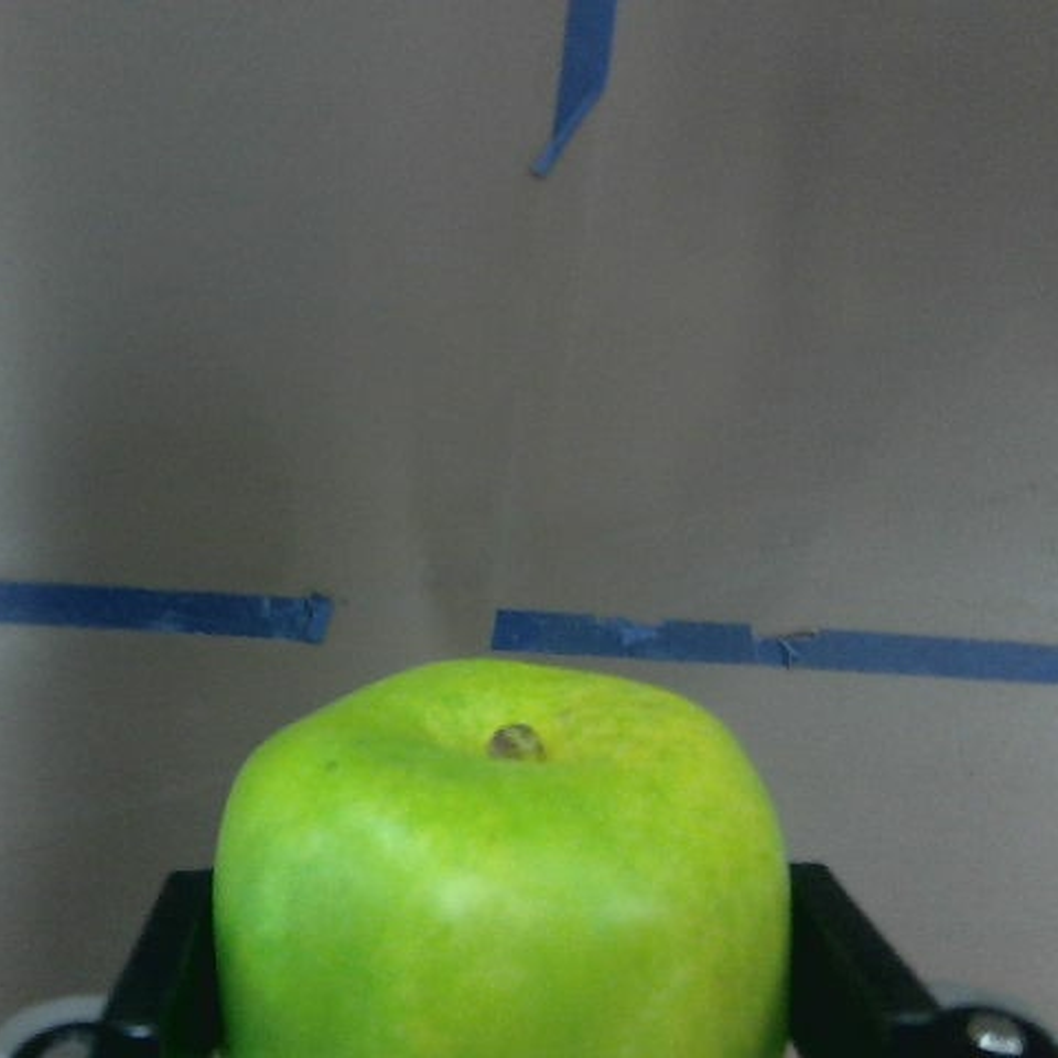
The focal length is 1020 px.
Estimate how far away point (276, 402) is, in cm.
21.5
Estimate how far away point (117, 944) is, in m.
0.24
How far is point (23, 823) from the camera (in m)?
0.23
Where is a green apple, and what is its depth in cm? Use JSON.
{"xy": [486, 858], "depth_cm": 13.2}
